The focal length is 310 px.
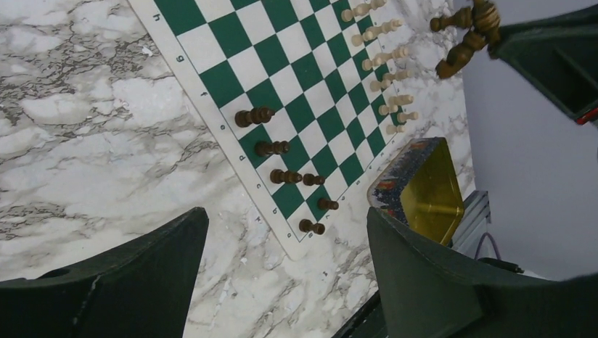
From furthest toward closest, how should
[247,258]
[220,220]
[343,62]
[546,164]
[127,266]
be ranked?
[546,164] > [343,62] > [247,258] > [220,220] > [127,266]

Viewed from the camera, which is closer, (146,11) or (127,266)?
(127,266)

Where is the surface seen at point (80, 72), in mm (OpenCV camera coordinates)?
(-168, -74, 241)

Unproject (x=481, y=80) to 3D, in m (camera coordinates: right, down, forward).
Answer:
(0.412, -0.199, 0.704)

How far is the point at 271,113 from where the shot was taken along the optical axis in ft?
0.958

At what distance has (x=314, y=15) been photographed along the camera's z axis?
396 millimetres

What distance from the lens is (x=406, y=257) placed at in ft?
0.305

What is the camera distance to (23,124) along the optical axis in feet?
0.723

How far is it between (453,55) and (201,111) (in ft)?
0.733

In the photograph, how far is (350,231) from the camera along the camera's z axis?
17.84 inches

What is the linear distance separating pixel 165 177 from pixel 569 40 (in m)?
0.324

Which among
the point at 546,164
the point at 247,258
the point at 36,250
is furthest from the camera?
the point at 546,164

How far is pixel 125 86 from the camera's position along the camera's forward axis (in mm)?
261

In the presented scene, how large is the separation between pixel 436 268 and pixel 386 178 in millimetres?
414

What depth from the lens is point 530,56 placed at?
0.215 meters

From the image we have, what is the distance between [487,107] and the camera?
2.342 feet

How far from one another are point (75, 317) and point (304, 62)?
36.6 centimetres

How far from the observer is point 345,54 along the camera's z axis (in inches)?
17.18

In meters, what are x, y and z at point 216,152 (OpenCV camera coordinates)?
(-0.082, -0.016, 0.316)

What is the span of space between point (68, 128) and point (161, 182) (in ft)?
0.264

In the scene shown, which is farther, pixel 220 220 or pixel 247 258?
pixel 247 258

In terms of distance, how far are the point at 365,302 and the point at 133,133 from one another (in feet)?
1.322

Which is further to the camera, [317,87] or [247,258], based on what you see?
[317,87]
